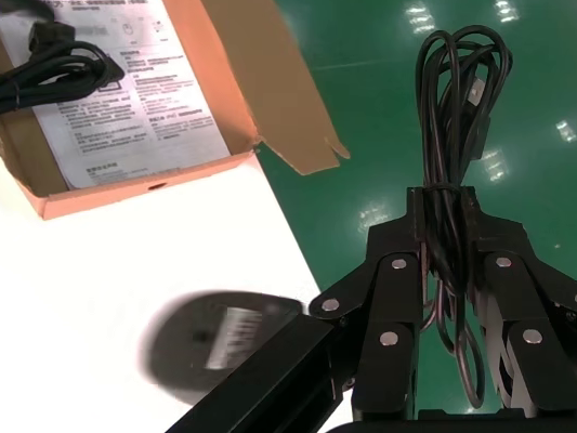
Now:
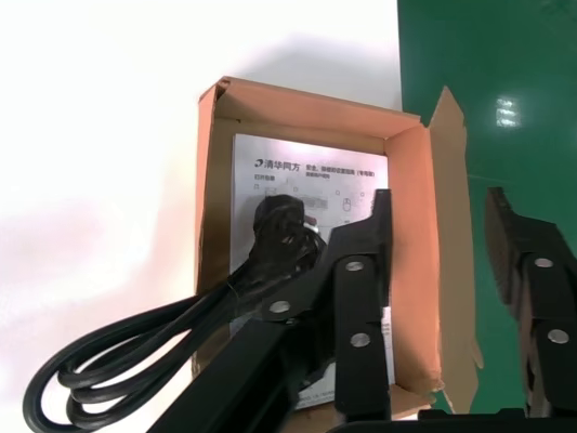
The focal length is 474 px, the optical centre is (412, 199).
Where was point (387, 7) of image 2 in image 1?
out of view
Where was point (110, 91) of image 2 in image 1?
out of view
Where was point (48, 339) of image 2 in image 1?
out of view
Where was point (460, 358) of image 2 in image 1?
[290, 133]
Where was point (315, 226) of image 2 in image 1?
[98, 48]
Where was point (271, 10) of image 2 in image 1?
out of view
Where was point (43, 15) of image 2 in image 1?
out of view
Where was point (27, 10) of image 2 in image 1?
out of view
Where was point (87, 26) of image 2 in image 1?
out of view
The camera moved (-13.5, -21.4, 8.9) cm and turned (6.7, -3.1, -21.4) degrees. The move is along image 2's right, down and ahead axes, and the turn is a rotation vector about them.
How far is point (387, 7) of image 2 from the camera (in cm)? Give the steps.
In image 1: out of view, so can't triangulate
Depth ≈ 52.2 cm
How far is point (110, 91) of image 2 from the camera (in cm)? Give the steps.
In image 1: out of view, so can't triangulate
Depth ≈ 32.4 cm
